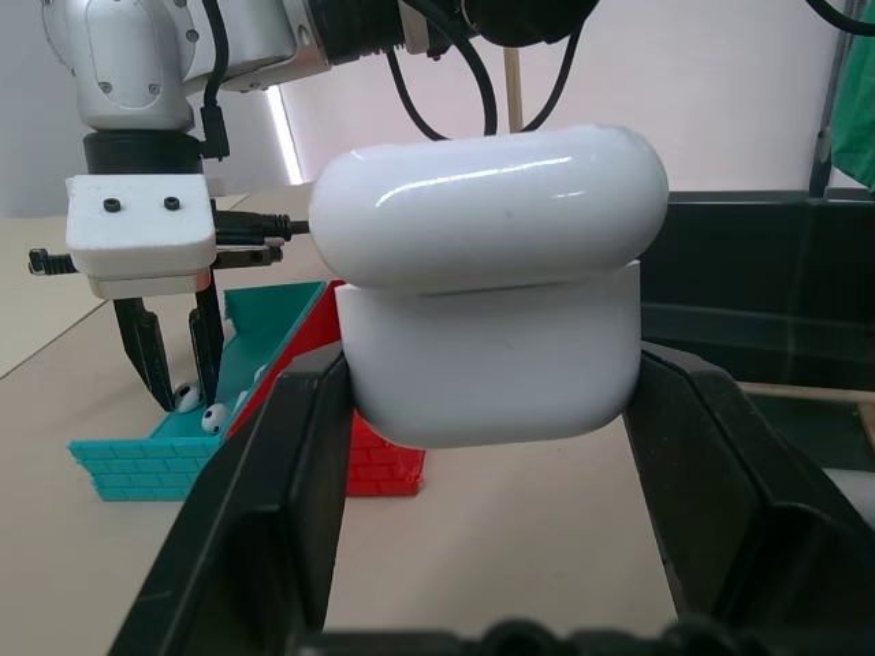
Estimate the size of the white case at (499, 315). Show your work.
True size ≈ 4.7 cm
Edges: (482, 138), (512, 441)
Apparent size = √((512 − 482)² + (441 − 138)²) = 304 px
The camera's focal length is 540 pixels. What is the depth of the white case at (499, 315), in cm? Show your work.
Depth = focal length × true size / apparent size = 540 × 4.7 / 304 = 8.3 cm
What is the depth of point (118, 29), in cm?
21.7
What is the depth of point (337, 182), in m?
0.070
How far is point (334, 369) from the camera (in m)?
0.085
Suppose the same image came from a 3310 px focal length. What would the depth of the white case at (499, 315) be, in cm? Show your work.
Depth = focal length × true size / apparent size = 3310 × 4.7 / 304 = 51.2 cm
